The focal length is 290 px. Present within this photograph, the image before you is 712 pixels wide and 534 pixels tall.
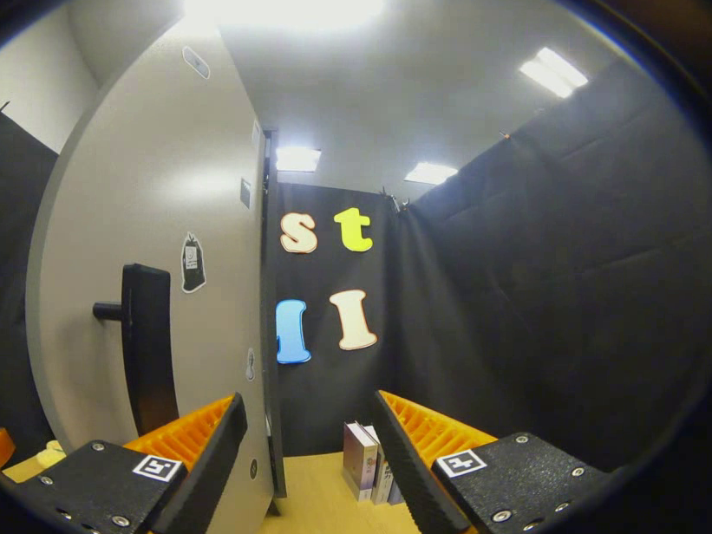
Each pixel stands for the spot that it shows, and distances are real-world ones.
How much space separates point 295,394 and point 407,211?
1128 millimetres

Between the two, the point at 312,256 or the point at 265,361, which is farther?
the point at 312,256

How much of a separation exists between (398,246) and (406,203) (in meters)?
0.310

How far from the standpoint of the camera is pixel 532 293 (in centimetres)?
79.6

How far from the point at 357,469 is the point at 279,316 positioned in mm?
657

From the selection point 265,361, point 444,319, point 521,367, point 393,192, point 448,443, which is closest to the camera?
point 448,443

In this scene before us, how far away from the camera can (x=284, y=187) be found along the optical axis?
1371 mm

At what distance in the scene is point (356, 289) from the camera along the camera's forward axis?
118.5 cm

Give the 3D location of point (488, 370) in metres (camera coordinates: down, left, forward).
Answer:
(0.412, -0.498, 0.869)

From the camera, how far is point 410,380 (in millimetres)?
1030

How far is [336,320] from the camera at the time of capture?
1.066m

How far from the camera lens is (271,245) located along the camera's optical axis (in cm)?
43.7

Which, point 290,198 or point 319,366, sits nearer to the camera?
point 319,366

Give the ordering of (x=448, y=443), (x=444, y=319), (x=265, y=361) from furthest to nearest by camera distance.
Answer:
(x=444, y=319), (x=265, y=361), (x=448, y=443)

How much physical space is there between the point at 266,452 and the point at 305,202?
1257 millimetres

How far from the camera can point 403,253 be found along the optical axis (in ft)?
4.423

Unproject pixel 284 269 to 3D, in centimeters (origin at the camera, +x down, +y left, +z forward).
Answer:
(1.0, 28.6, 110.0)

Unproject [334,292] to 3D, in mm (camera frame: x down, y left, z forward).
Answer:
(118, 87, 1130)

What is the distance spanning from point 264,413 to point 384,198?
1.434m

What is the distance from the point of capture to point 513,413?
0.736m

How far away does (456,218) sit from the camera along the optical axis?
1.148m

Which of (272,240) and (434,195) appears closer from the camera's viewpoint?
(272,240)

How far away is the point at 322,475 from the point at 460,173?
138.3cm
